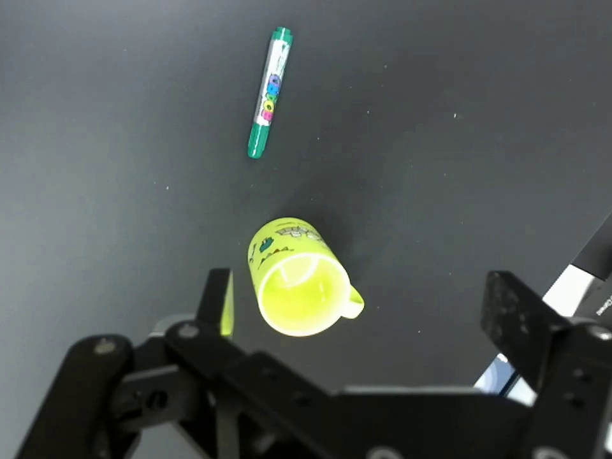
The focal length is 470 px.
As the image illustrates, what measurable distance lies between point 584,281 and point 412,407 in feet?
2.693

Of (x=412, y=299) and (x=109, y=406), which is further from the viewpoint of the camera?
(x=412, y=299)

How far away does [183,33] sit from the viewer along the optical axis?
0.413 meters

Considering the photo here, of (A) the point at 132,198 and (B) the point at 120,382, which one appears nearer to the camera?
(B) the point at 120,382

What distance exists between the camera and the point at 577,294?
80.0cm

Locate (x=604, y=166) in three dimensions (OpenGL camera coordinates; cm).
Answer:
(34.7, 7.4, -57.3)

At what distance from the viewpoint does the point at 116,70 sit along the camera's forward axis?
0.410 meters

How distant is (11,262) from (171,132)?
208mm

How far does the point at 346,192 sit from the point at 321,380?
9.87 inches

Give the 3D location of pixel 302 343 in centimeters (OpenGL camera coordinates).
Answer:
(-0.5, -13.8, -56.8)

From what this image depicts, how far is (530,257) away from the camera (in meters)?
0.597

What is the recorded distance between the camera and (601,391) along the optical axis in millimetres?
91

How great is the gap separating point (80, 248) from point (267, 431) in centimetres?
43.7

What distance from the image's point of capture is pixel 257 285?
0.425 meters

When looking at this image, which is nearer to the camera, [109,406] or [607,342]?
[109,406]

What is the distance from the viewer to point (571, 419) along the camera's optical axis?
0.270 feet

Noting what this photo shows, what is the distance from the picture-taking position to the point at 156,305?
19.80 inches
